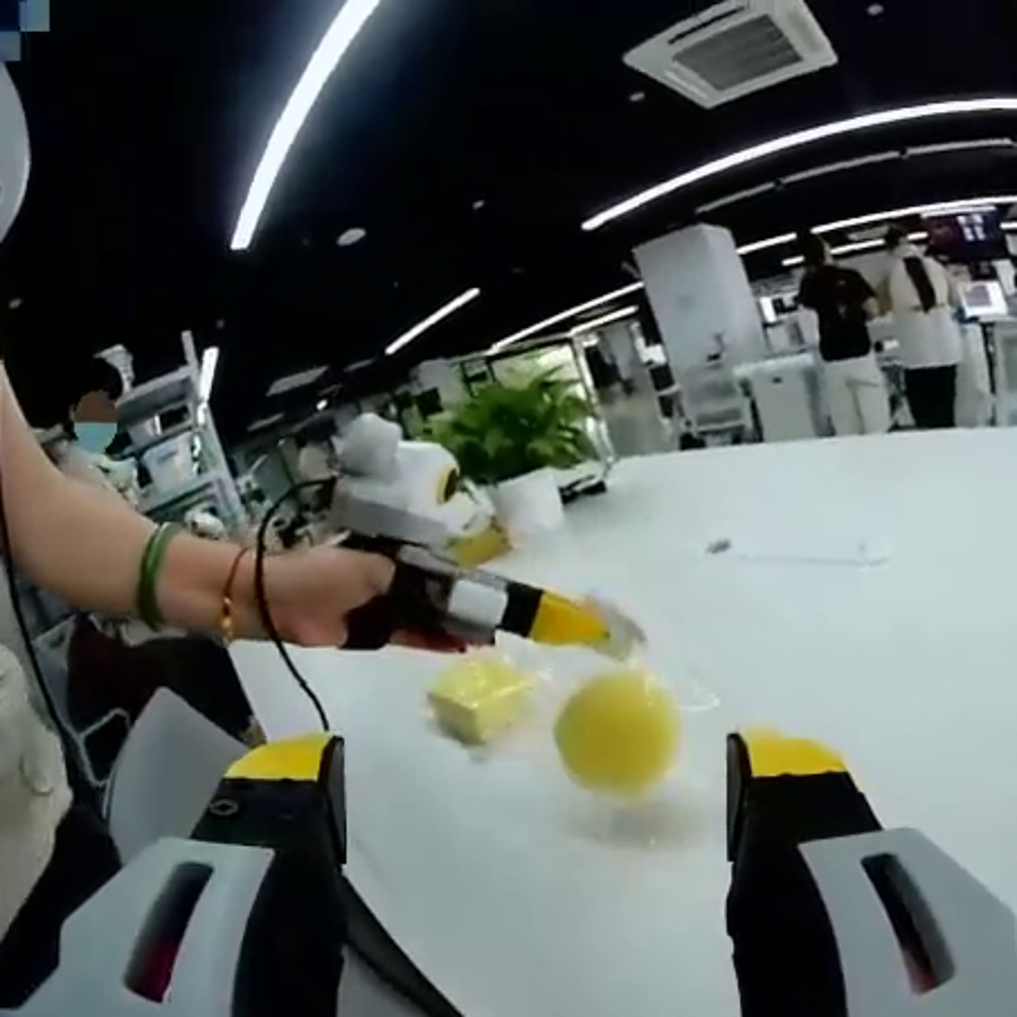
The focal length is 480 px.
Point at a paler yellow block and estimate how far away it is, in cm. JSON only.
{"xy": [478, 696], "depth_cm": 42.3}
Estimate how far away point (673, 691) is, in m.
0.40
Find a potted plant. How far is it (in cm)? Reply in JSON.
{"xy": [518, 433], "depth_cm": 90.3}
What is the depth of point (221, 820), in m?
0.06
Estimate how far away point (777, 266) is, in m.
4.96
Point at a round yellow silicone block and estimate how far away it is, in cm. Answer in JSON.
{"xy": [617, 730], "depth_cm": 27.2}
